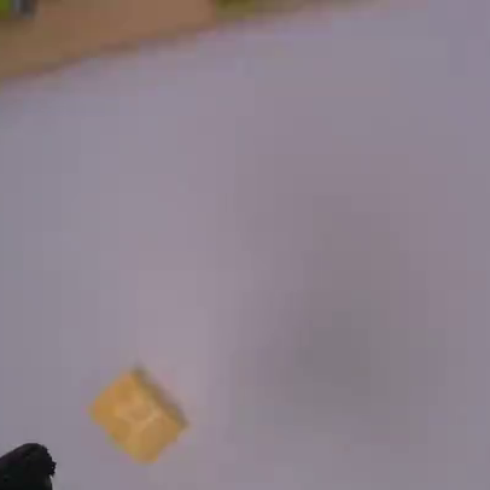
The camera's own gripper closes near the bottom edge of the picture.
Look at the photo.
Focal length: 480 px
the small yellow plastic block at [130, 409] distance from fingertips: 20.3 cm
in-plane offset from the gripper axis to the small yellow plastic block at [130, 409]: left by 8.6 cm / down by 10.8 cm
